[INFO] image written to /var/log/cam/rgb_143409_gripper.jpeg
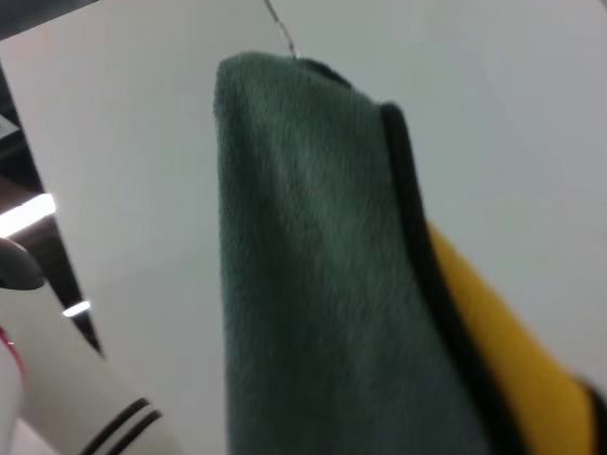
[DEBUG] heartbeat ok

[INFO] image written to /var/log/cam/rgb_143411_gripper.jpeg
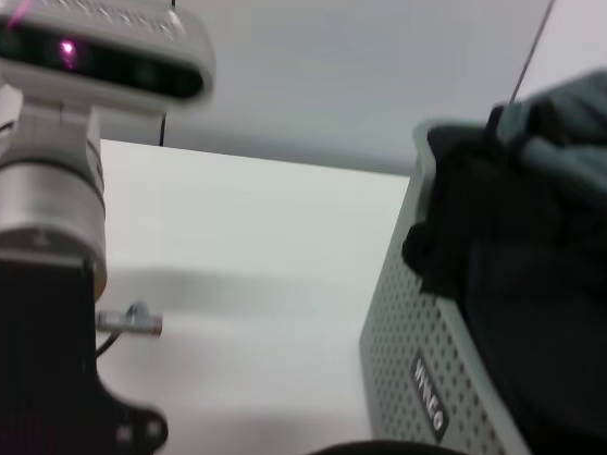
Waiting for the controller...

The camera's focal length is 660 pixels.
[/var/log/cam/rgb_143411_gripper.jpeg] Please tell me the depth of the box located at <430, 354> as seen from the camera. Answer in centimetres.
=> 38.1
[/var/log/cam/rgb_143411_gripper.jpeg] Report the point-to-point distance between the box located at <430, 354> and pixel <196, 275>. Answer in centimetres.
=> 24.3
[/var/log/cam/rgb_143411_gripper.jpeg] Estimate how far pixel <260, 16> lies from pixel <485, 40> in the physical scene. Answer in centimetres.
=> 25.7
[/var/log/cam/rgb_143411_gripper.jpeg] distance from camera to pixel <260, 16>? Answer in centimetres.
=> 68.0
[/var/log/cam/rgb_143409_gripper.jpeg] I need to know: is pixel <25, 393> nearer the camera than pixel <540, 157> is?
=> yes
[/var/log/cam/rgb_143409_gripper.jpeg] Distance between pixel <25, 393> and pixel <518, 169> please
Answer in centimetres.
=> 60.7
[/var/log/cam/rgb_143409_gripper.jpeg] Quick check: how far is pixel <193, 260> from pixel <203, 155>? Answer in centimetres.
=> 14.3
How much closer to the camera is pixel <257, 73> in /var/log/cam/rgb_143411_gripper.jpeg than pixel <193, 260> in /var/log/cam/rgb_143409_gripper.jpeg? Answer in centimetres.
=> 11.1
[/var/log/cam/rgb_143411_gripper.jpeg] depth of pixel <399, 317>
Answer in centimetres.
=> 43.7
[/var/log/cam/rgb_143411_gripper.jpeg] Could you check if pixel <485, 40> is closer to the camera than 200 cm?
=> yes
